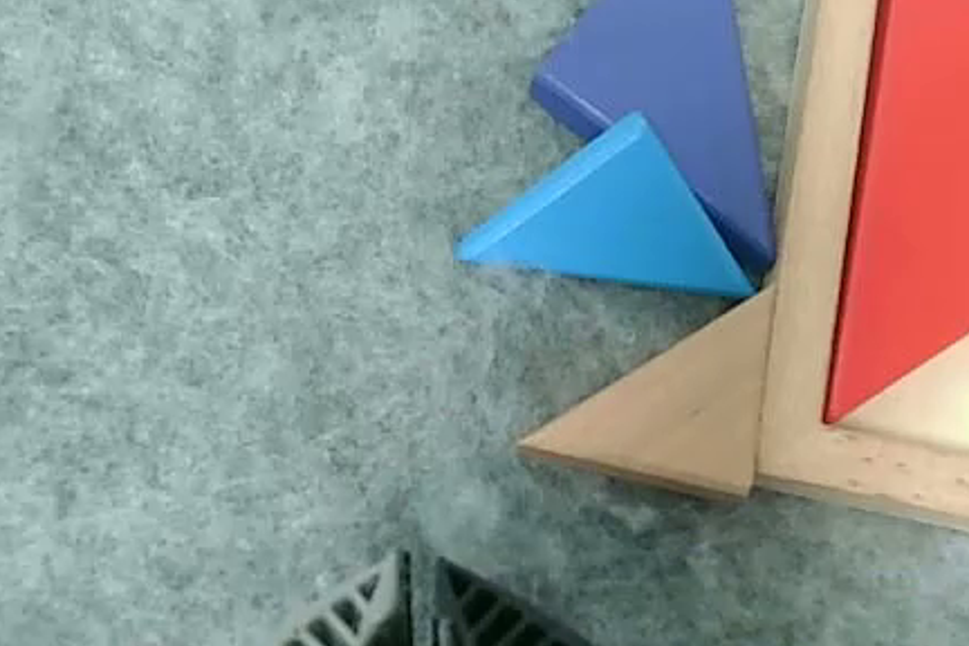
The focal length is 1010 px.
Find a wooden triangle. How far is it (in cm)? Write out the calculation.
Position in the image: (671, 420)
Endpoints: (643, 366), (725, 497)
Apparent size = sqrt((725 - 643)^2 + (497 - 366)^2) = 155 px
Actual size ≈ 2.3 cm
Depth = focal length * actual size / apparent size = 1010 * 2.3 / 155 = 15.0 cm
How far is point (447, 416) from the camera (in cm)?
15.1
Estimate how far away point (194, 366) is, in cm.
14.9
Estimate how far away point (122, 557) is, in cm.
14.3
